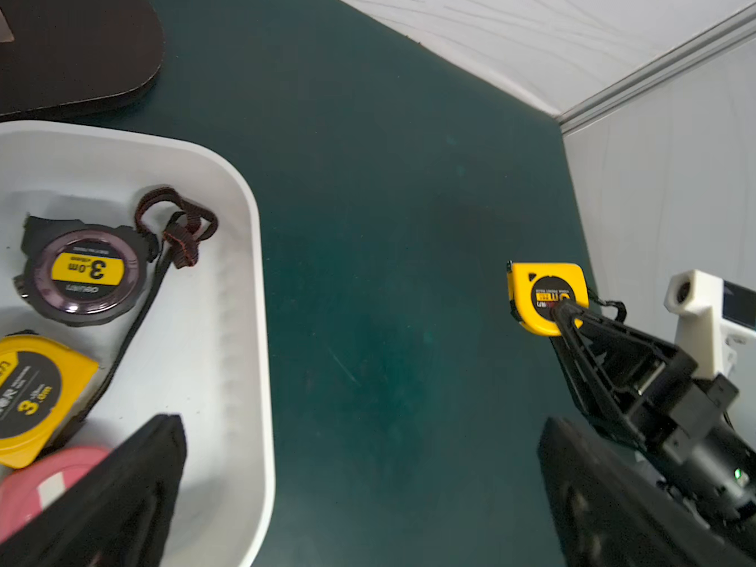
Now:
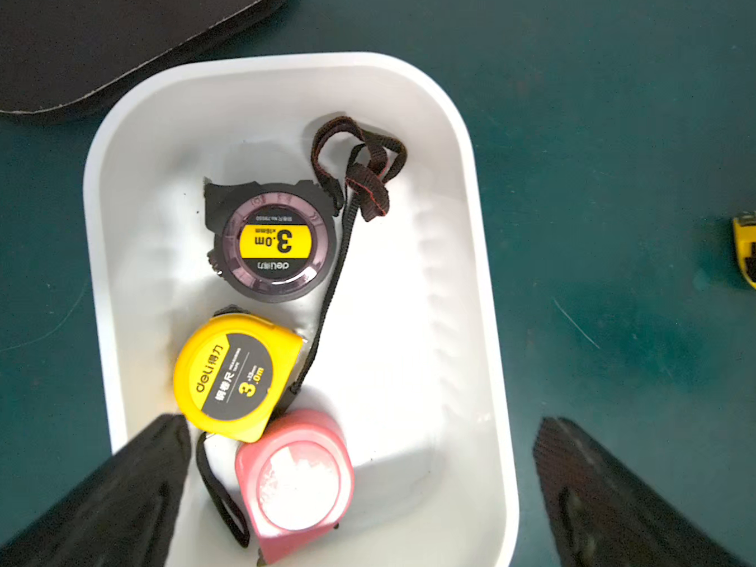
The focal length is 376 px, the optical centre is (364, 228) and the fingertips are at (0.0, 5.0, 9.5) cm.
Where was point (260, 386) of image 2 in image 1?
[44, 404]
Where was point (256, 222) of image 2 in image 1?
[73, 251]
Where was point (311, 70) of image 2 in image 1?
[146, 146]
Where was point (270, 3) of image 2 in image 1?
[118, 100]
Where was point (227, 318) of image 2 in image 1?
[22, 337]
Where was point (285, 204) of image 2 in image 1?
[104, 241]
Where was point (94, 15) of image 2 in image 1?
out of view
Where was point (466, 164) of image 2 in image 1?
[255, 234]
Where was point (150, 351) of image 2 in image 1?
out of view
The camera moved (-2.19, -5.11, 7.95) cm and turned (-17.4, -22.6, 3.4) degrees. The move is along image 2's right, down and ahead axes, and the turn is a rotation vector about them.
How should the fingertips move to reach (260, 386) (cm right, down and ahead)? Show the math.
Same point in image 1: (44, 404)
Lens distortion: small
Without the rotation = (44, 404) rotated by (17.4, 22.6, -3.4) degrees = (263, 268)
Disparity in y = 268 - 386 = -118 px
Pixels from centre = 268 - 228 = 40 px
Depth = (focal length * move down - pixels from centre * move ahead) / disparity = (376 * (-5.11) - 40 * 7.95) / (-118) = (-1921.36 - 318) / (-118) = -2239.36 / (-118) = 19.0 cm
Right of the camera ≈ -5.2 cm
Down from the camera ≈ 7.5 cm
From the fingertips = (right, down, depth) - fingertips = (-5.2, 7.5, 19.0) - (0.0, 5.0, 9.5) = (-5.2, 2.5, 9.5) cm
Between the fingers? no
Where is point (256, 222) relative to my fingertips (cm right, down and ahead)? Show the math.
Same point in image 1: (73, 251)
Lens distortion: small
Without the rotation = (73, 251) rotated by (17.4, 22.6, -3.4) degrees = (258, 151)
Disparity in y = 151 - 222 = -71 px
Pixels from centre = 151 - 228 = -77 px
Depth = (focal length * move down - pixels from centre * move ahead) / disparity = (376 * (-5.11) - (-77) * 7.95) / (-71) = (-1921.36 - (-612.15)) / (-71) = -1309.21 / (-71) = 18.4 cm
Right of the camera = (x - centre x) * depth / focal length = (256 - 364) * 18.4 / 376 = -5.3 cm
Down from the camera = (y - centre y) * depth / focal length = (222 - 228) * 18.4 / 376 = -0.3 cm
From the fingertips = (right, down, depth) - fingertips = (-5.3, -0.3, 18.4) - (0.0, 5.0, 9.5) = (-5.3, -5.3, 8.9) cm
Between the fingers? no
